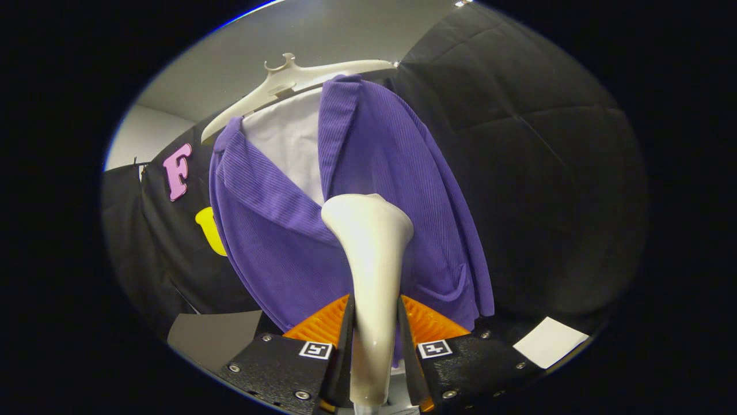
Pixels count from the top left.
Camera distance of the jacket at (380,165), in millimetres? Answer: 216 mm
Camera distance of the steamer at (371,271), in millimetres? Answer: 131 mm
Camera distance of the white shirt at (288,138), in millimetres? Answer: 213 mm
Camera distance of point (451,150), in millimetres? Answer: 719 mm
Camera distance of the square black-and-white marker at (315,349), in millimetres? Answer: 58 mm
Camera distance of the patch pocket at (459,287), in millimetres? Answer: 223 mm
